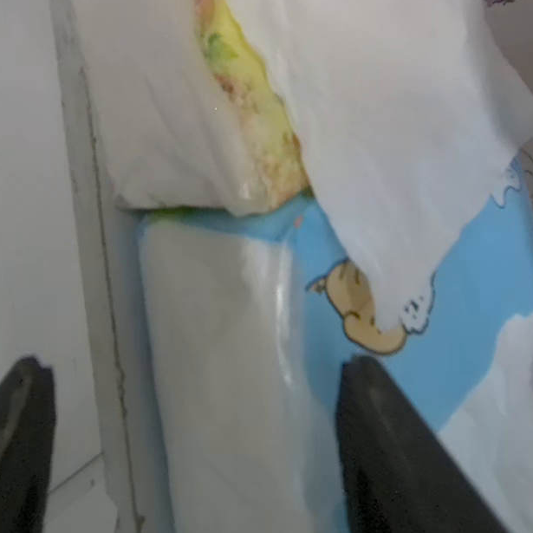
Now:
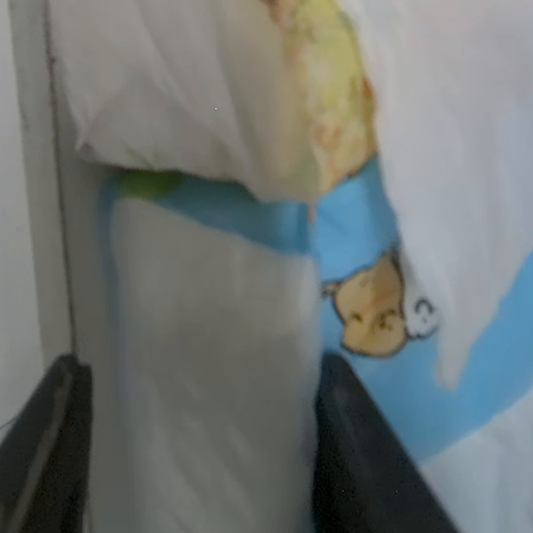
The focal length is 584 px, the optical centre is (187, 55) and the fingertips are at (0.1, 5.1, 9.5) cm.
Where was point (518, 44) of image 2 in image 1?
[428, 104]
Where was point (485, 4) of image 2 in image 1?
[393, 82]
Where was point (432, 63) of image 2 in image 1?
[350, 126]
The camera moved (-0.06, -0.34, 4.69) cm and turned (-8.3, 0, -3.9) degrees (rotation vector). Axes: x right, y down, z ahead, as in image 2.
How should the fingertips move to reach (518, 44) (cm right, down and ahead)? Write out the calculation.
Match in image 1: (428, 104)
Lens distortion: small
Corrected for the turn = (428, 104) rotated by (8.3, 0, 3.9) degrees = (426, 36)
Parallax in x = 426 - 518 = -92 px
Pixels from centre = 426 - 187 = 239 px
Depth = (focal length * move right - pixels from centre * move ahead) / parallax = (584 * (-0.06) - 239 * 4.69) / (-92) = (-35.04 - 1120.91) / (-92) = -1155.95 / (-92) = 12.6 cm
Right of the camera = (x - centre x) * depth / focal length = (518 - 187) * 12.6 / 584 = 7.1 cm
Down from the camera = (y - centre y) * depth / focal length = (44 - 55) * 12.6 / 584 = -0.2 cm
From the fingertips = (right, down, depth) - fingertips = (7.1, -0.2, 12.6) - (0.1, 5.1, 9.5) = (7.0, -5.3, 3.1) cm
Would closing now pinch that exact spot? no
